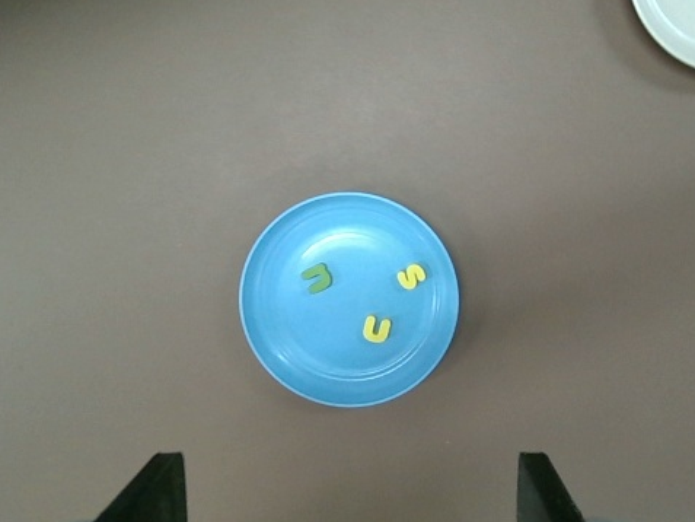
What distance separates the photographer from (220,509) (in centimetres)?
57.6

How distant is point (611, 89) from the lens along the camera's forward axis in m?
0.49

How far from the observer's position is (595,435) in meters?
0.54

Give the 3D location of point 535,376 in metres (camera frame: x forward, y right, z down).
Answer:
(0.533, 0.181, 0.111)

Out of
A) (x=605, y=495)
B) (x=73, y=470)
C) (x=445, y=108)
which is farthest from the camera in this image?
(x=73, y=470)

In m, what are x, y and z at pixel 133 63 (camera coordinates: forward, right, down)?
(0.518, -0.192, -0.178)

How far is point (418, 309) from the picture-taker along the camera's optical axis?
0.52m

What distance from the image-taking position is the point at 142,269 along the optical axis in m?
0.55

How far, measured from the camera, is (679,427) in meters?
0.53

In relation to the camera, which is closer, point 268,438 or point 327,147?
point 327,147

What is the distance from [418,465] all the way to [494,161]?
0.996ft

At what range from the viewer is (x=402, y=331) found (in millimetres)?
528

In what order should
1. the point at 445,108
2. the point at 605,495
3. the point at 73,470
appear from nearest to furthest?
the point at 445,108 → the point at 605,495 → the point at 73,470

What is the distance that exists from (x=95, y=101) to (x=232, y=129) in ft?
0.42

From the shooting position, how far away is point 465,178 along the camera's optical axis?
20.11 inches

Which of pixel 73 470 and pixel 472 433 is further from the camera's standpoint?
pixel 73 470

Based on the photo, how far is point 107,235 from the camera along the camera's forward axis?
0.54 m

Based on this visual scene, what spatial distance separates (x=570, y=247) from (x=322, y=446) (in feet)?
1.00

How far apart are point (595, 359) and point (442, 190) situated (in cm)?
21.9

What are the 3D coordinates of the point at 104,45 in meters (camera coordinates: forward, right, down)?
(0.518, -0.217, -0.193)

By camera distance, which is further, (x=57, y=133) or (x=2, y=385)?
(x=2, y=385)

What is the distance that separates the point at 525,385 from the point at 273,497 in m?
0.27

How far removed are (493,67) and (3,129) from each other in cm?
45.0
